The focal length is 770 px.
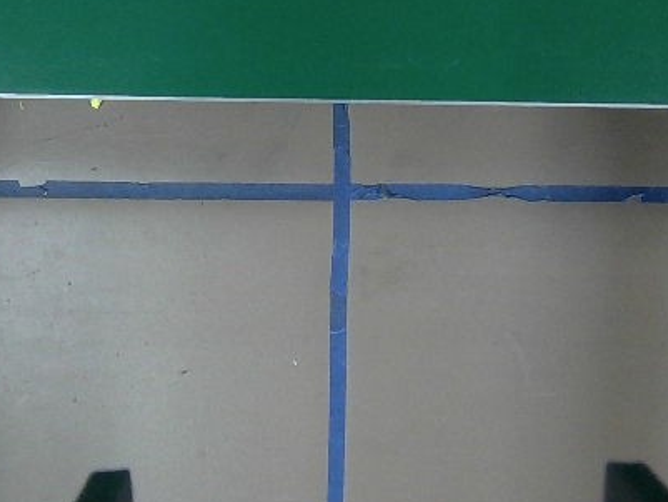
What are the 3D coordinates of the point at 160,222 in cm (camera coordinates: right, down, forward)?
(-10.4, -1.7, 45.8)

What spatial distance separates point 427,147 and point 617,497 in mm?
337

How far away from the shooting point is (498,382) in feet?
1.596

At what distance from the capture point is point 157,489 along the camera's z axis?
1.577 feet

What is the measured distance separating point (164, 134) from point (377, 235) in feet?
0.463

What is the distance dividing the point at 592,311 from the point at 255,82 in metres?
0.255

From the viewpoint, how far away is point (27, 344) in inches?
18.21

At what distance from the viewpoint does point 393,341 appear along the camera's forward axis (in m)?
0.478

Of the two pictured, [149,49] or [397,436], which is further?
[397,436]

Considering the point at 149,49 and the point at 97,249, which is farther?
the point at 97,249

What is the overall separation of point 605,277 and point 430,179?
12.5 cm

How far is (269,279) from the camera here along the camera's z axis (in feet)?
1.533

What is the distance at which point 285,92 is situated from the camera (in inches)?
14.96

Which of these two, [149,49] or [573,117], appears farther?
[573,117]

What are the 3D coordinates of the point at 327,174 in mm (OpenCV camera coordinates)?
(-4, -46, 461)

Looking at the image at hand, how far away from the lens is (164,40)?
0.373m

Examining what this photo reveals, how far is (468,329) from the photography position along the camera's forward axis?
48.0cm

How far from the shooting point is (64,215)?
1.487ft

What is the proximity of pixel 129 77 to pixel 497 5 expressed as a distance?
0.614 feet

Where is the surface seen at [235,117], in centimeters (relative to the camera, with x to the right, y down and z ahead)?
(-5.8, -7.9, 45.2)

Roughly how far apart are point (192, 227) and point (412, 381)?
0.164 m
